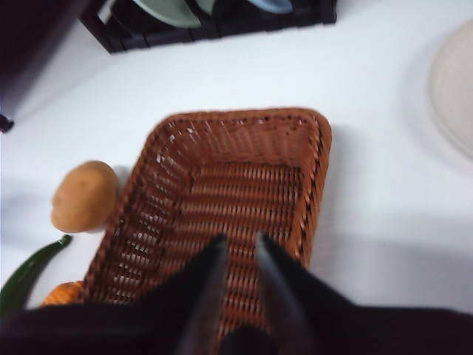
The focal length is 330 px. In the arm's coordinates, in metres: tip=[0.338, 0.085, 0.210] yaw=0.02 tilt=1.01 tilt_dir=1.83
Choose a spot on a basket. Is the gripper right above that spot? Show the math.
Basket: pixel (222, 214)
Spot straight below the gripper: (321, 335)
Error right in the image ≈ -0.084 m
Error up in the image ≈ 0.116 m
Image right, in the arm's axes = (cos(yaw), sin(yaw)) = (cos(0.02), sin(0.02)) = (1.000, 0.020)
Image up, in the arm's axes = (-sin(yaw), cos(yaw)) = (-0.020, 1.000)
Move = error right × image right + error up × image up = -0.084 × (1.000, 0.020) + 0.116 × (-0.020, 1.000) = (-0.086, 0.114) m
Target = tip + move = (0.338, 0.085) + (-0.086, 0.114) = (0.252, 0.199) m
Distance to move = √((-0.086)² + 0.114²) = 0.143 m
Lined up (within 0.02 m)? 0.143 ≥ 0.02, so no
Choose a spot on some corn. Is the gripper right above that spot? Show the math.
Corn: pixel (63, 294)
Spot straight below the gripper: (321, 335)
Error right in the image ≈ -0.237 m
Error up in the image ≈ 0.041 m
Image right, in the arm's axes = (cos(yaw), sin(yaw)) = (cos(0.02), sin(0.02)) = (1.000, 0.020)
Image up, in the arm's axes = (-sin(yaw), cos(yaw)) = (-0.020, 1.000)
Move = error right × image right + error up × image up = -0.237 × (1.000, 0.020) + 0.041 × (-0.020, 1.000) = (-0.238, 0.036) m
Target = tip + move = (0.338, 0.085) + (-0.238, 0.036) = (0.100, 0.121) m
Distance to move = √((-0.238)² + 0.036²) = 0.241 m
Lined up (within 0.02 m)? 0.241 ≥ 0.02, so no
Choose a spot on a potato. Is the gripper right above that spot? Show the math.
Potato: pixel (83, 197)
Spot straight below the gripper: (321, 335)
Error right in the image ≈ -0.224 m
Error up in the image ≈ 0.136 m
Image right, in the arm's axes = (cos(yaw), sin(yaw)) = (cos(0.02), sin(0.02)) = (1.000, 0.020)
Image up, in the arm's axes = (-sin(yaw), cos(yaw)) = (-0.020, 1.000)
Move = error right × image right + error up × image up = -0.224 × (1.000, 0.020) + 0.136 × (-0.020, 1.000) = (-0.227, 0.132) m
Target = tip + move = (0.338, 0.085) + (-0.227, 0.132) = (0.111, 0.217) m
Distance to move = √((-0.227)² + 0.132²) = 0.263 m
Lined up (within 0.02 m)? 0.263 ≥ 0.02, so no
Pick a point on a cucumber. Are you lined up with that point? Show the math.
Cucumber: pixel (29, 274)
Spot straight below the gripper: (321, 335)
Error right in the image ≈ -0.329 m
Error up in the image ≈ 0.080 m
Image right, in the arm's axes = (cos(yaw), sin(yaw)) = (cos(0.02), sin(0.02)) = (1.000, 0.020)
Image up, in the arm's axes = (-sin(yaw), cos(yaw)) = (-0.020, 1.000)
Move = error right × image right + error up × image up = -0.329 × (1.000, 0.020) + 0.080 × (-0.020, 1.000) = (-0.331, 0.073) m
Target = tip + move = (0.338, 0.085) + (-0.331, 0.073) = (0.007, 0.158) m
Distance to move = √((-0.331)² + 0.073²) = 0.339 m
Lined up (within 0.02 m)? 0.339 ≥ 0.02, so no
